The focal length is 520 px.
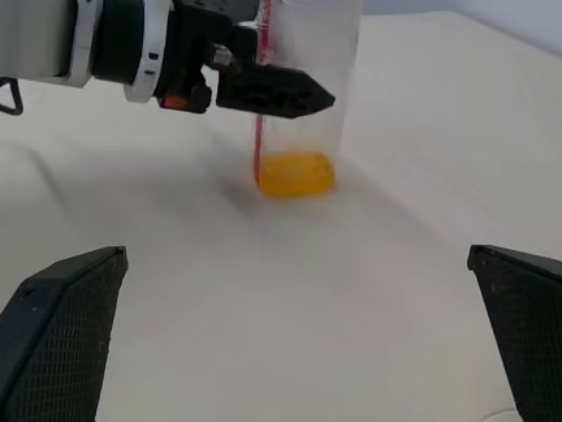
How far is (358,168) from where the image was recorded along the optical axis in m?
0.393

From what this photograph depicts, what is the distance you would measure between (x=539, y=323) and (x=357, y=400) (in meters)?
0.157

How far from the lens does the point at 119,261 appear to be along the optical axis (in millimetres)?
98

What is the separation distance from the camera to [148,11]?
0.836 feet

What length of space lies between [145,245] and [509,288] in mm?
232

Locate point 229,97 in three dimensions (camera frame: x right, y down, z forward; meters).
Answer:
(-0.029, -0.063, 0.282)

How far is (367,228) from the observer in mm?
333

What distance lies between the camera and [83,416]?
77 mm

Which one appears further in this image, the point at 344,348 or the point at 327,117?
the point at 327,117

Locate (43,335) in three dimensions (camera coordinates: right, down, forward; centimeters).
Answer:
(-3.1, 1.6, 6.5)

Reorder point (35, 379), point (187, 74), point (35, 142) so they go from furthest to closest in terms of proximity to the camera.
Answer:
1. point (35, 142)
2. point (187, 74)
3. point (35, 379)

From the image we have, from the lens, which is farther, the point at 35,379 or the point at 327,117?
the point at 327,117

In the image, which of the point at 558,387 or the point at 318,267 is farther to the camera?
the point at 318,267

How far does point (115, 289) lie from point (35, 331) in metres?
0.031

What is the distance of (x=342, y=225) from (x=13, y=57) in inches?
8.26

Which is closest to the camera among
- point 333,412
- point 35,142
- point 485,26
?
point 333,412

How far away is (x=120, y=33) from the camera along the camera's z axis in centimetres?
25.7

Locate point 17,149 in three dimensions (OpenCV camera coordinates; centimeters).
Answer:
(-19.0, -4.4, 35.5)

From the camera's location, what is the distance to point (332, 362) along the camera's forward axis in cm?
24.1

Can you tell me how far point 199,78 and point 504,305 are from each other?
0.226 meters

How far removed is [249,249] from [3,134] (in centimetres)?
21.4

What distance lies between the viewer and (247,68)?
276 mm

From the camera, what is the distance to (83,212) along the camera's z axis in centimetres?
30.8
